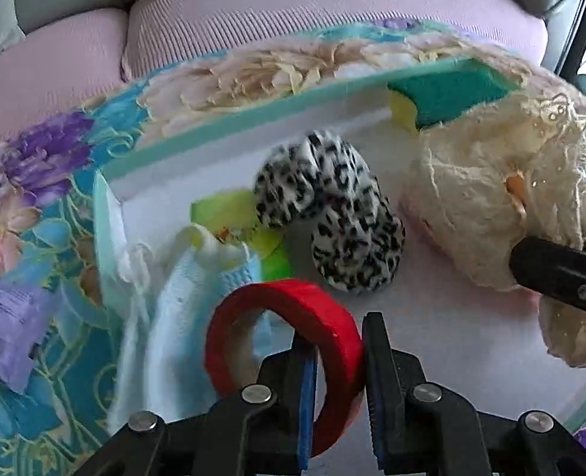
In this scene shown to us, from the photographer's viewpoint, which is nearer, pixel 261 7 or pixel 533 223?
pixel 533 223

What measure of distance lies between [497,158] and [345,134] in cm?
11.8

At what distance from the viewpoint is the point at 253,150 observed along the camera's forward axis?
0.23 meters

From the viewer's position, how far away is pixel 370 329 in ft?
0.35

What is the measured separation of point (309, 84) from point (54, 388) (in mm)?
284

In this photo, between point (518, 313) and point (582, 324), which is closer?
point (582, 324)

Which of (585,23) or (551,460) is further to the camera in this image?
(585,23)

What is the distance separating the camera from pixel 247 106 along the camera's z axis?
27.3cm

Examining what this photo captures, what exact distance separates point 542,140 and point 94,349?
0.746ft

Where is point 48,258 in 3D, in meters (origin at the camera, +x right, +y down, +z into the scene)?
(-0.158, 0.014, 0.197)

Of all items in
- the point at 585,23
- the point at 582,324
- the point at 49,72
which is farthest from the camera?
the point at 585,23

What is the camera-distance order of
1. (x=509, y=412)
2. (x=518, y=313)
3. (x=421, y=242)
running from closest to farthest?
(x=509, y=412)
(x=518, y=313)
(x=421, y=242)

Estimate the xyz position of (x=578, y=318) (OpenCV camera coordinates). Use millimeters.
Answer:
(99, 29, 98)

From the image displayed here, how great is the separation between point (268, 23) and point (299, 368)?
0.44 metres

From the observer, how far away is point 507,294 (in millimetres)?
159

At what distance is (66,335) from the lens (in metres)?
0.17

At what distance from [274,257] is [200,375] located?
0.196 ft

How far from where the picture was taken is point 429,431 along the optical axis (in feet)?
0.23

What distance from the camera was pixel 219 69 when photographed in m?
0.32

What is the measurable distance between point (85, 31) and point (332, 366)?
2.305 ft

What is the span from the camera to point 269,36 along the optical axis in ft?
1.28

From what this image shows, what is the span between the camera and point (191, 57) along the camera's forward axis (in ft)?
1.27

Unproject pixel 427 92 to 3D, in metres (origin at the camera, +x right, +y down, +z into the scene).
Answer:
(0.078, -0.086, 0.194)
